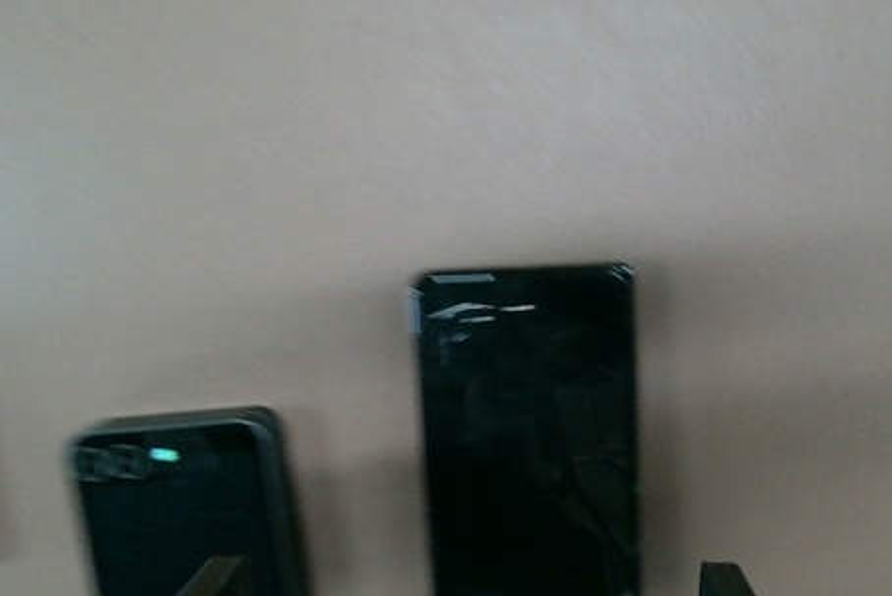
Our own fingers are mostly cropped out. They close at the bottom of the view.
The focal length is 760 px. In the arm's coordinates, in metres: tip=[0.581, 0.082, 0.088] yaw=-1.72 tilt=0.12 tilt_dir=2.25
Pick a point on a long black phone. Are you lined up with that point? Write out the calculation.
Long black phone: pixel (529, 488)
Going straight down, the gripper lands at: (511, 449)
Error right in the picture ≈ 0.005 m
Error up in the picture ≈ -0.013 m
Picture right, in the arm's axes = (cos(yaw), sin(yaw)) = (cos(-1.72), sin(-1.72)) = (-0.149, -0.989)
Picture up, in the arm's axes = (-sin(yaw), cos(yaw)) = (0.989, -0.149)
Move = error right × picture right + error up × picture up = 0.005 × (-0.149, -0.989) + (-0.013) × (0.989, -0.149) = (-0.014, -0.003) m
Target = tip + move = (0.581, 0.082) + (-0.014, -0.003) = (0.567, 0.079) m
Length of the move = √((-0.014)² + (-0.003)²) = 0.014 m
Lined up (within 0.02 m)? 0.014 < 0.02, so yes
